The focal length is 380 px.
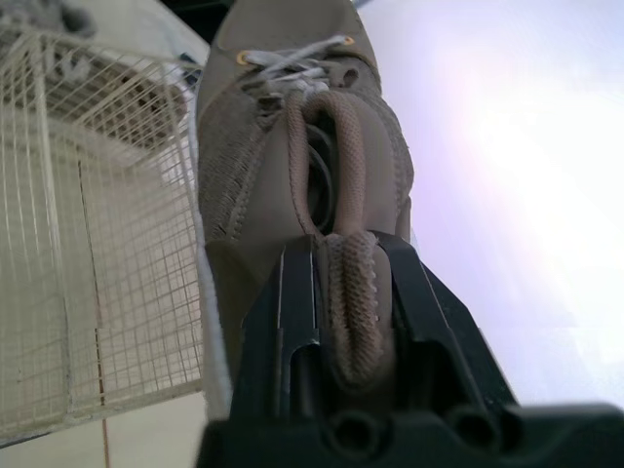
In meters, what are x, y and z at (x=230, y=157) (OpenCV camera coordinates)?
(-0.025, -0.023, 0.117)

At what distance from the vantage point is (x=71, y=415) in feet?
0.600

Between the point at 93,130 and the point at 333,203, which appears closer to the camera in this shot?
the point at 333,203

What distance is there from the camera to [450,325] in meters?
0.061

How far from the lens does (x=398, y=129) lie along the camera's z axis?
0.375ft

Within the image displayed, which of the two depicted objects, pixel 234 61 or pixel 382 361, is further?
pixel 234 61

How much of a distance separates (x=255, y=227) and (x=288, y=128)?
0.028 meters

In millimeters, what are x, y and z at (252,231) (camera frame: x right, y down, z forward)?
(-15, 0, 96)

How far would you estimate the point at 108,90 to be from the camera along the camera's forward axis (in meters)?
0.385

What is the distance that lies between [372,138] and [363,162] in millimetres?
10

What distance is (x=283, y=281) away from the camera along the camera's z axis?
0.069 meters

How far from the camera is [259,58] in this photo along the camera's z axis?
149 mm

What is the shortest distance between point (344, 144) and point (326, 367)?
0.174ft

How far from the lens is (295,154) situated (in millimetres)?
98

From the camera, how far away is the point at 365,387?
0.064 metres

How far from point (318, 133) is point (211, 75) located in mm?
80

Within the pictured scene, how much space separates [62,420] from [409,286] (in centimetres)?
19.4

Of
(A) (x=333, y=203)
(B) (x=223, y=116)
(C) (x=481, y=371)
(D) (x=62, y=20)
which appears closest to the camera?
(C) (x=481, y=371)

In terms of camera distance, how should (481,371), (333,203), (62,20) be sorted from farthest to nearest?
(62,20) > (333,203) > (481,371)

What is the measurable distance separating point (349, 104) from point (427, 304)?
0.187 feet

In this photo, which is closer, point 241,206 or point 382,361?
point 382,361

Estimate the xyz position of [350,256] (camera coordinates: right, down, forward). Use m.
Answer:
(0.007, 0.005, 0.071)

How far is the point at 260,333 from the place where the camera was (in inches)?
2.40
